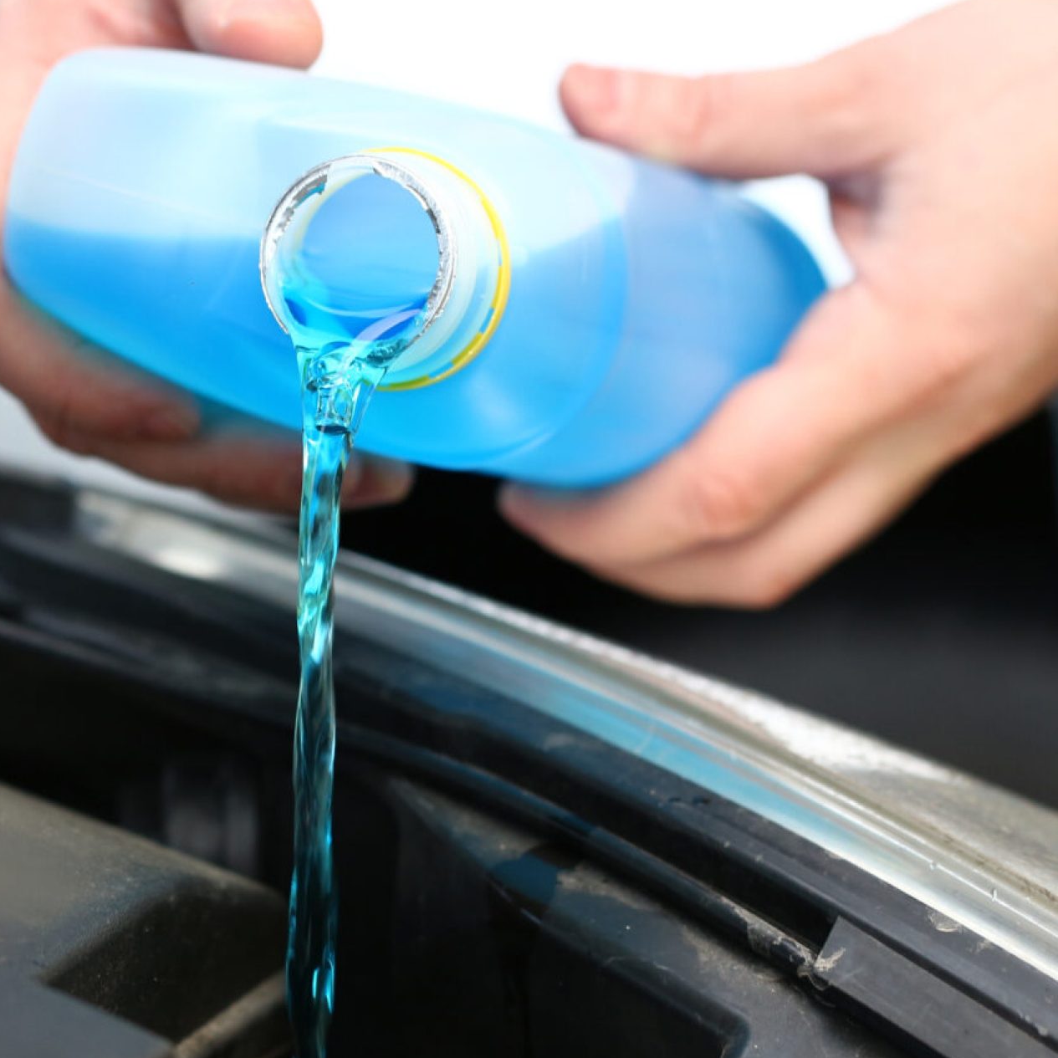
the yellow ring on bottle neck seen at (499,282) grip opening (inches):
1.7
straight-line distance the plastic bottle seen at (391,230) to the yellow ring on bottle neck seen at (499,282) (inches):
1.5
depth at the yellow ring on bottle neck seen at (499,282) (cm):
58.0
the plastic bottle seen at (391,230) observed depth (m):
0.608
